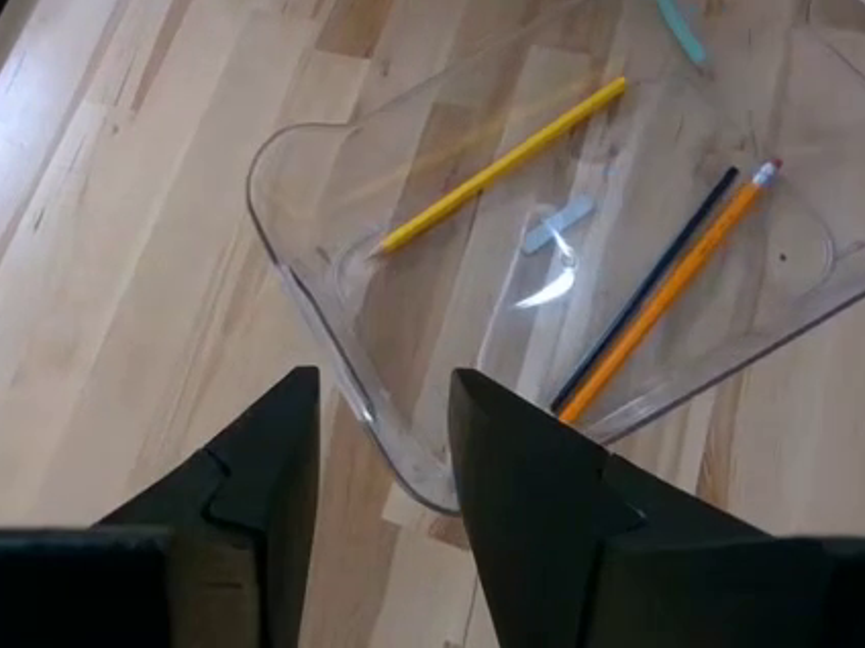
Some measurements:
- If the dark thin stick at column 668, row 259 were moved farther out on its current side of the gripper, which way would it go in the image, right or left?
- Right
- Nudging the dark thin stick at column 668, row 259 so it sits nearer the image's vertical centre line means moving it which way, right or left?
- Left
- Say someone nudges the yellow pencil at column 613, row 88 straight toward the middle of the picture. Would it slide right or left?
- Left
